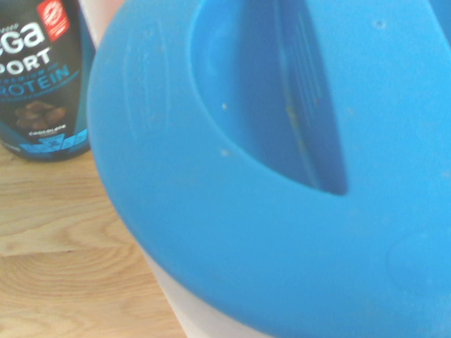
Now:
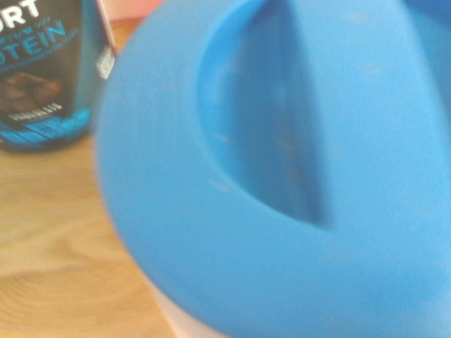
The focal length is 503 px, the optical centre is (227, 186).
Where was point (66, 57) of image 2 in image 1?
[71, 90]
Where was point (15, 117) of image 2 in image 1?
[30, 133]
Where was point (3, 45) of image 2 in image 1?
[23, 81]
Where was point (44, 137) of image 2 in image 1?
[52, 149]
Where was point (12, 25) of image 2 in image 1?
[29, 68]
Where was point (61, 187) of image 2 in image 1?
[66, 189]
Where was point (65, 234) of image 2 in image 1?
[66, 225]
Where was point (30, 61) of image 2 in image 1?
[42, 93]
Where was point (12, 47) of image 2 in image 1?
[29, 83]
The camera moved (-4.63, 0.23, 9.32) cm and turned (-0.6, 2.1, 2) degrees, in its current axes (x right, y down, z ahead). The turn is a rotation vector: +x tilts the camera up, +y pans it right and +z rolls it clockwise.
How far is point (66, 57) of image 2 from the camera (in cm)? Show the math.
Same point in image 1: (71, 90)
Lens distortion: small
Corrected for the turn = (71, 90) rotated by (0.6, -2.1, -2) degrees = (47, 89)
Shift in y = 89 − 57 = 32 px
Pixels from centre = 89 − 186 = -97 px
Depth = (focal length × move down − pixels from centre × move ahead) ÷ shift = (503 × 0.23 − (-97) × 9.32) ÷ 32 = (115.69 − (-904.04)) ÷ 32 = 1019.73 ÷ 32 = 31.9 cm
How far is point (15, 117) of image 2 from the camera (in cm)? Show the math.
Same point in image 1: (30, 133)
Lens distortion: small
Corrected for the turn = (30, 133) rotated by (0.6, -2.1, -2) degrees = (6, 134)
Shift in y = 134 − 117 = 17 px
Pixels from centre = 134 − 186 = -52 px
Depth = (focal length × move down − pixels from centre × move ahead) ÷ shift = (503 × 0.23 − (-52) × 9.32) ÷ 17 = (115.69 − (-484.64)) ÷ 17 = 600.33 ÷ 17 = 35.3 cm
